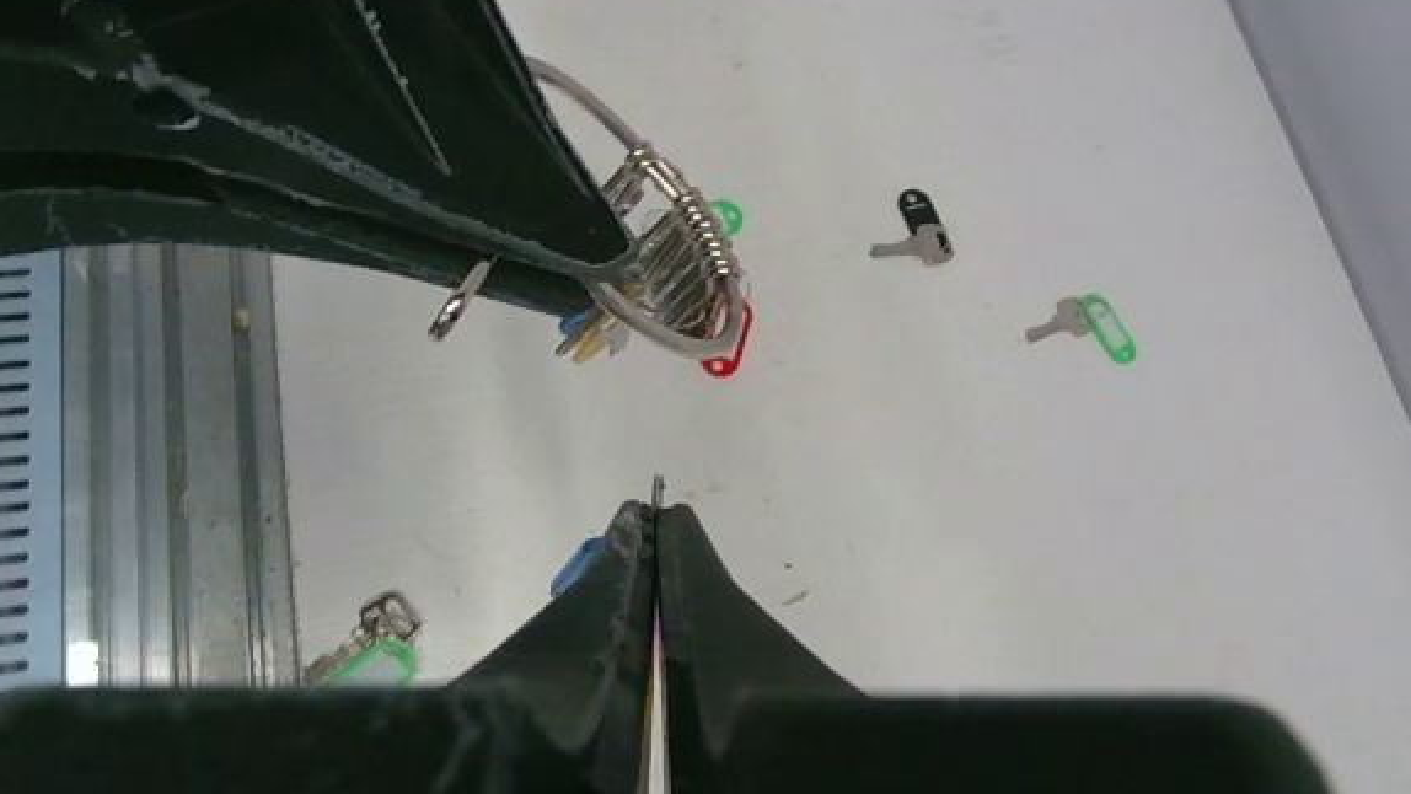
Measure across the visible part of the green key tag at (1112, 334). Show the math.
Physical span ≈ 5.0 cm
Endpoints: (1086, 295), (1131, 362)
Apparent span = √((1131 − 1086)² + (362 − 295)²) = 81 px
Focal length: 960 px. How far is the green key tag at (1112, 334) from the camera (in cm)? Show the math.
Depth = focal length × physical span / apparent span = 960 × 5.0 / 81 = 59.3 cm
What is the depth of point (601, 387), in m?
0.49
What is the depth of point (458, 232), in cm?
16.7
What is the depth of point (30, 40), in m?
0.14
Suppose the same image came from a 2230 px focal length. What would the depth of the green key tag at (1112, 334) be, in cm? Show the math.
Depth = focal length × physical span / apparent span = 2230 × 5.0 / 81 = 137.7 cm
